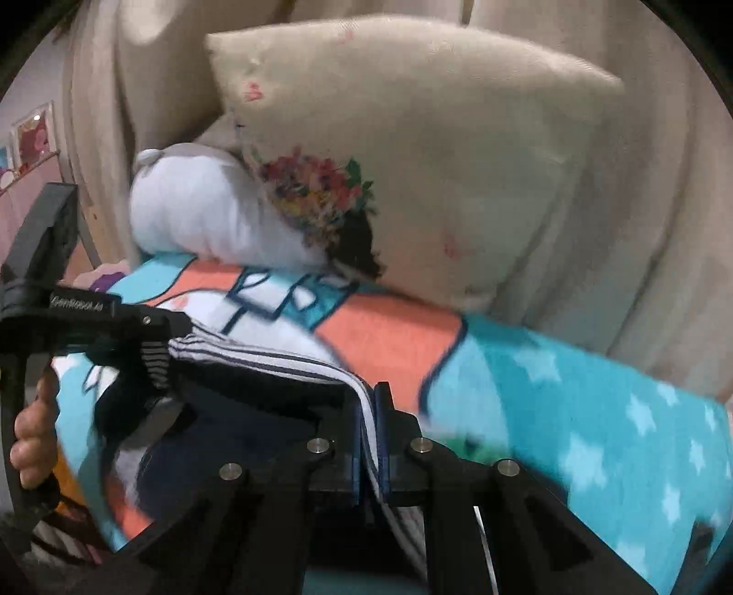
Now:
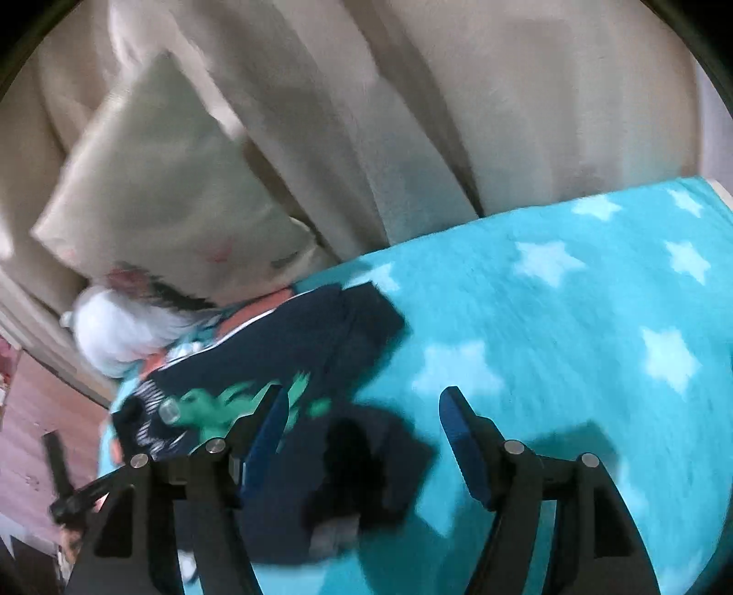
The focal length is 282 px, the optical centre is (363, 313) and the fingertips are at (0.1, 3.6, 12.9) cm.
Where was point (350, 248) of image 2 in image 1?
[520, 313]
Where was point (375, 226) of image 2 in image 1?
[547, 308]
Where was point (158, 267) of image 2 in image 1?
[385, 205]
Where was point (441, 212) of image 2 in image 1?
[595, 338]
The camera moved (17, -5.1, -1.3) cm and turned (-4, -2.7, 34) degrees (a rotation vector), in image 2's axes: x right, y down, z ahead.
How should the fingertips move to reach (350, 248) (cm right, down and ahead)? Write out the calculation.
Match in image 1: (520, 313)
Lens distortion: too large to triangulate
Depth ≈ 28.9 cm
Right of the camera = (x - centre x) × depth / focal length = (350 - 363) × 28.9 / 282 = -1.3 cm
Down from the camera = (y - centre y) × depth / focal length = (248 - 313) × 28.9 / 282 = -6.7 cm
Offset = (right, down, depth) - fingertips = (-1.3, -6.7, 28.9) - (0.1, 3.6, 12.9) = (-1.4, -10.3, 16.0) cm
Between the fingers? no
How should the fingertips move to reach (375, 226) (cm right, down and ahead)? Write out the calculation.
Match in image 1: (547, 308)
Lens distortion: too large to triangulate
Depth ≈ 26.3 cm
Right of the camera ≈ 1.1 cm
Down from the camera ≈ -8.3 cm
Offset = (right, down, depth) - fingertips = (1.1, -8.3, 26.3) - (0.1, 3.6, 12.9) = (1.0, -11.9, 13.4) cm
Between the fingers? no
